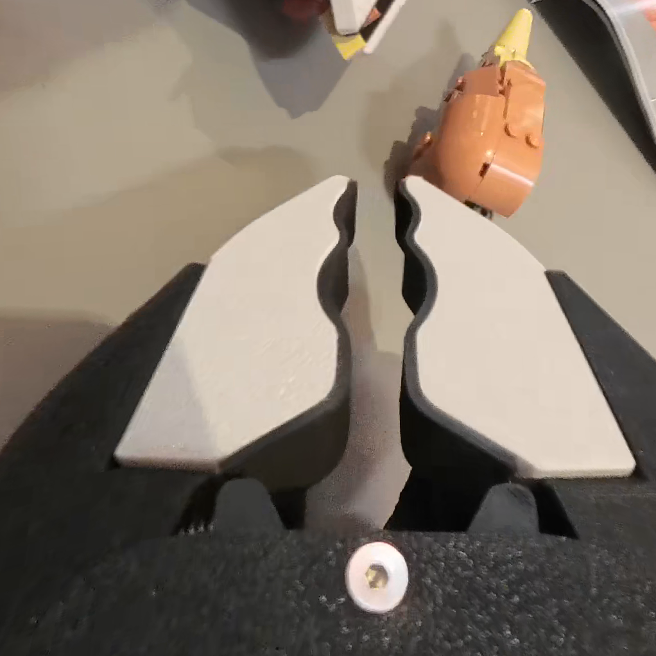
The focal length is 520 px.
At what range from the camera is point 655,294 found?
0.214 metres

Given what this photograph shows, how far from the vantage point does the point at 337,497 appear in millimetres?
162

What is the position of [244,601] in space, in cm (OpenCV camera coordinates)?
(-0.7, 2.4, 5.6)

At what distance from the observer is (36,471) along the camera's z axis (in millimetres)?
71

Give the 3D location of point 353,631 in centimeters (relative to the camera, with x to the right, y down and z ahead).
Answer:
(0.3, 2.6, 5.4)

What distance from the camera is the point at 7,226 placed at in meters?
0.153

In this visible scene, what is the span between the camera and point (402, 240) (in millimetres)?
119

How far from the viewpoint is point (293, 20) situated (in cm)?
19.6

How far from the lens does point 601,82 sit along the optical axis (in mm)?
241

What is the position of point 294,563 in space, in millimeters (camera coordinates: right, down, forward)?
(-3, 21, 58)

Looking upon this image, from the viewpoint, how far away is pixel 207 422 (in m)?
0.074

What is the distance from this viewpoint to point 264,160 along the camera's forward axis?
7.02 inches
